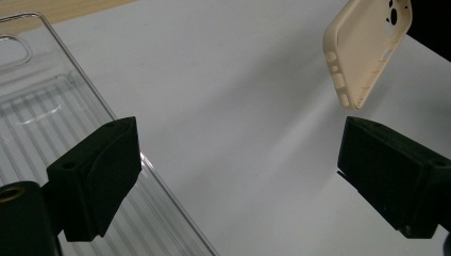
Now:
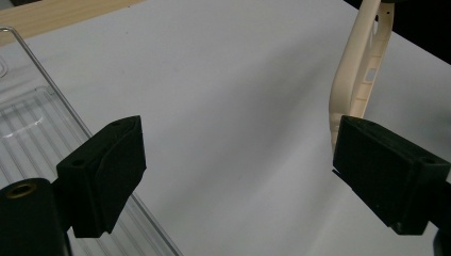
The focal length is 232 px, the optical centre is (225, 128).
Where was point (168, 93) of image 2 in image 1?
[186, 86]
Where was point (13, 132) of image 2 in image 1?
[34, 118]
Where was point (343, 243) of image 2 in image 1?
[359, 244]
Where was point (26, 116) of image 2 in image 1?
[46, 103]
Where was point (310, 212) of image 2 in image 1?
[326, 211]
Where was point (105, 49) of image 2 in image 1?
[124, 40]
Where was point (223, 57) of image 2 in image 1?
[241, 52]
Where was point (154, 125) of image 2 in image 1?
[173, 117]
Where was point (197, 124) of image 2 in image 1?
[215, 118]
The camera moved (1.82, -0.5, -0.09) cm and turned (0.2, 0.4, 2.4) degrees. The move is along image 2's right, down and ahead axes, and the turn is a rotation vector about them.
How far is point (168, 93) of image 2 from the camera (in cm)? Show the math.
Match in image 1: (186, 86)
Lens distortion: small
Without the rotation = (186, 86) rotated by (-0.2, -0.4, -2.4) degrees = (183, 88)
Shift in x = 183 - 168 = 15 px
Pixels from centre = 183 - 225 = -42 px
Depth = (focal length * move right - pixels from centre * move ahead) / shift = (232 * 1.82 - (-42) * (-0.09)) / 15 = (422.24 - 3.78) / 15 = 418.46 / 15 = 27.9 cm
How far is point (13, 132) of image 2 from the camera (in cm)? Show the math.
Match in image 1: (34, 118)
Lens distortion: small
Without the rotation = (34, 118) rotated by (-0.2, -0.4, -2.4) degrees = (31, 127)
Shift in x = 31 - 13 = 18 px
Pixels from centre = 31 - 225 = -194 px
Depth = (focal length * move right - pixels from centre * move ahead) / shift = (232 * 1.82 - (-194) * (-0.09)) / 18 = (422.24 - 17.46) / 18 = 404.78 / 18 = 22.5 cm
